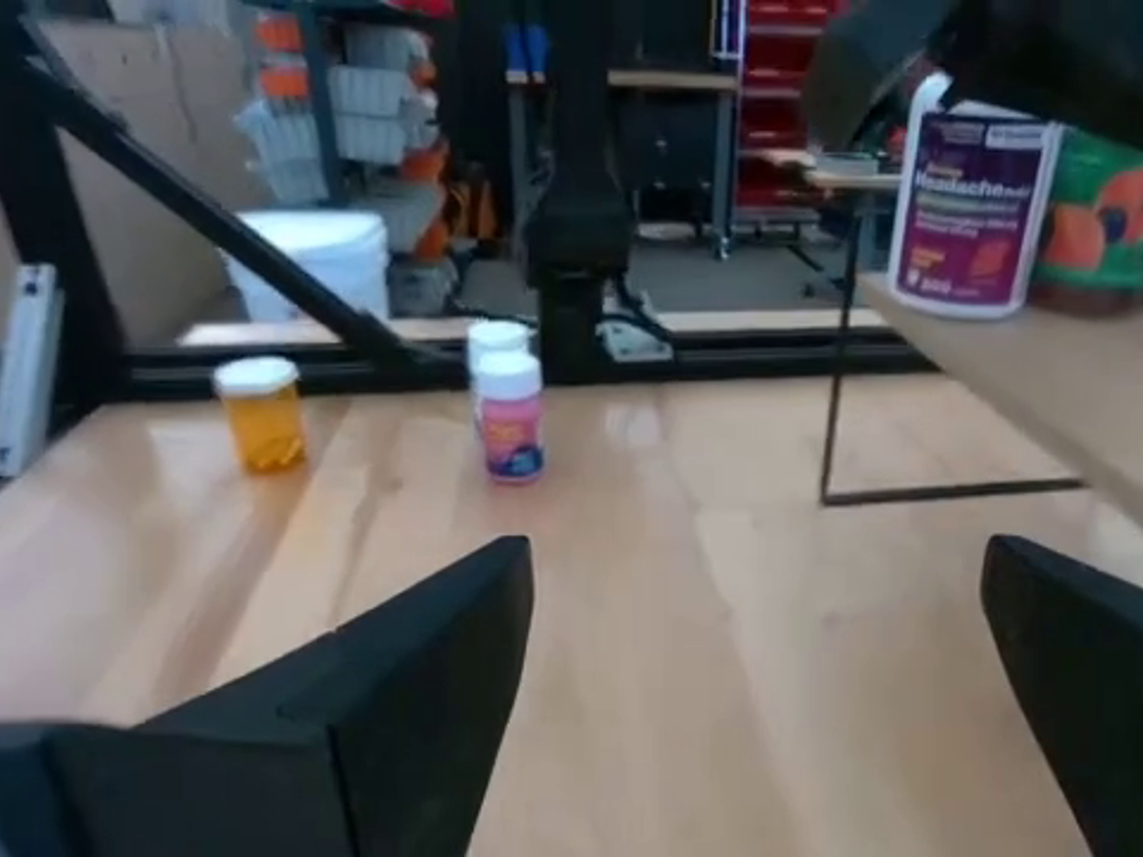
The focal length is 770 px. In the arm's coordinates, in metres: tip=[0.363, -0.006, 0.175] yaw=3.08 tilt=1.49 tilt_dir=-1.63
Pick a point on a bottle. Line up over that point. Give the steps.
Bottle: at (506, 370)
Going straight down, the gripper lands: below the image
Error right in the image ≈ -0.117 m
Error up in the image ≈ 0.348 m
Image right, in the arm's axes = (cos(yaw), sin(yaw)) = (cos(3.08), sin(3.08)) = (-0.998, 0.062)
Image up, in the arm's axes = (-sin(yaw), cos(yaw)) = (-0.062, -0.998)
Move = error right × image right + error up × image up = -0.117 × (-0.998, 0.062) + 0.348 × (-0.062, -0.998) = (0.095, -0.355) m
Target = tip + move = (0.363, -0.006) + (0.095, -0.355) = (0.458, -0.361) m
Distance to move = √(0.095² + (-0.355)²) = 0.367 m
Lined up before moving (within 0.02 m)? 0.367 ≥ 0.02, so no
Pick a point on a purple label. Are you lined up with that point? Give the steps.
Purple label: at (977, 151)
Going straight down, the gripper lands: below the image
Error right in the image ≈ 0.112 m
Error up in the image ≈ 0.250 m
Image right, in the arm's axes = (cos(yaw), sin(yaw)) = (cos(3.08), sin(3.08)) = (-0.998, 0.062)
Image up, in the arm's axes = (-sin(yaw), cos(yaw)) = (-0.062, -0.998)
Move = error right × image right + error up × image up = 0.112 × (-0.998, 0.062) + 0.250 × (-0.062, -0.998) = (-0.127, -0.243) m
Target = tip + move = (0.363, -0.006) + (-0.127, -0.243) = (0.236, -0.249) m
Distance to move = √((-0.127)² + (-0.243)²) = 0.274 m
Lined up (within 0.02 m)? 0.274 ≥ 0.02, so no
